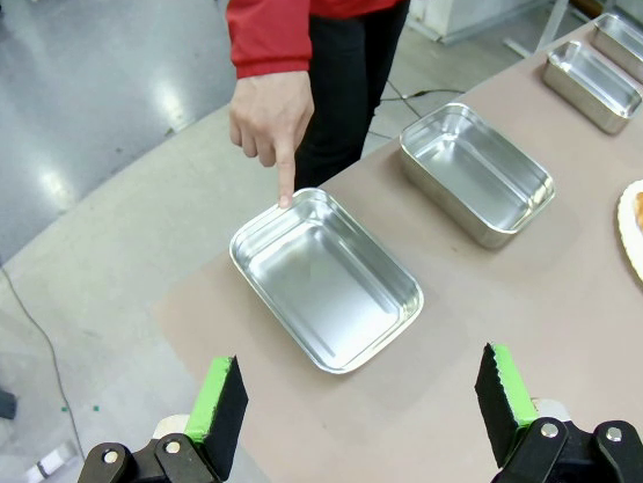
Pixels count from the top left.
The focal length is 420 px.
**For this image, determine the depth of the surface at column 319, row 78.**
0.879m

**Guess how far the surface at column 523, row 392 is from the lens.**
0.105m

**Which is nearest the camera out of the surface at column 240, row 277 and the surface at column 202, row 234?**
the surface at column 240, row 277

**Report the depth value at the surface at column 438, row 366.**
0.416m

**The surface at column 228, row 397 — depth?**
0.122m

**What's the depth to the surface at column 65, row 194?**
1.629m

